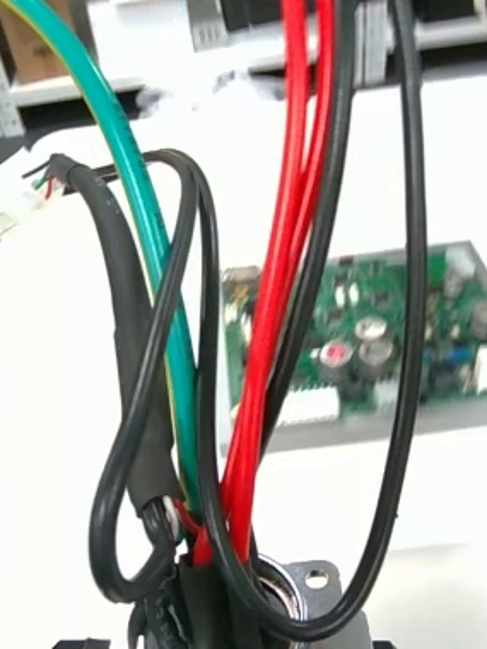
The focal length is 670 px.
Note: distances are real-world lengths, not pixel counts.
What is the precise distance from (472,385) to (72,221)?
0.601m

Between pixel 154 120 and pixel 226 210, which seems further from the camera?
pixel 154 120

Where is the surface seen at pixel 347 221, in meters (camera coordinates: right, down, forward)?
(0.121, -0.120, 0.788)

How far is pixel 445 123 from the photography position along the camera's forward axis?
0.960 metres

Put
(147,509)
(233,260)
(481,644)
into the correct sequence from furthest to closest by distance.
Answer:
(233,260), (481,644), (147,509)

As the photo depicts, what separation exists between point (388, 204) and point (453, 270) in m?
0.347

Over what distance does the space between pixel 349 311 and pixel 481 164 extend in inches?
20.20

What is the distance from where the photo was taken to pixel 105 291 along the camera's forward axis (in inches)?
29.00

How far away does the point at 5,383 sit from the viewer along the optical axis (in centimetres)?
64.3

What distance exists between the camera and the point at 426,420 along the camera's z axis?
375 mm

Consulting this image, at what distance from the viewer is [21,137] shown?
7.781 feet

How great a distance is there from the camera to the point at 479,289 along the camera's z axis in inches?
17.95

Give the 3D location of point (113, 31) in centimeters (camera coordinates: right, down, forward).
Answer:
(-43.6, -98.4, 229.6)

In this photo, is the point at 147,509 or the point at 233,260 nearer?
the point at 147,509

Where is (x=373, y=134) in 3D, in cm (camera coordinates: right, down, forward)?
(18.0, -26.4, 94.6)

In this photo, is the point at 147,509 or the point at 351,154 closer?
the point at 147,509

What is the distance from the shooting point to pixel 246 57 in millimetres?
2506

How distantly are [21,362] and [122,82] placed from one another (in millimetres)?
1918

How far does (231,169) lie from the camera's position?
0.899 metres

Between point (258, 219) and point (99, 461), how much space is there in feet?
1.193

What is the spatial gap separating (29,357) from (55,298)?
0.307 feet

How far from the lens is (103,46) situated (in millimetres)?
2321

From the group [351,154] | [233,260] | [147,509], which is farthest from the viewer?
[351,154]
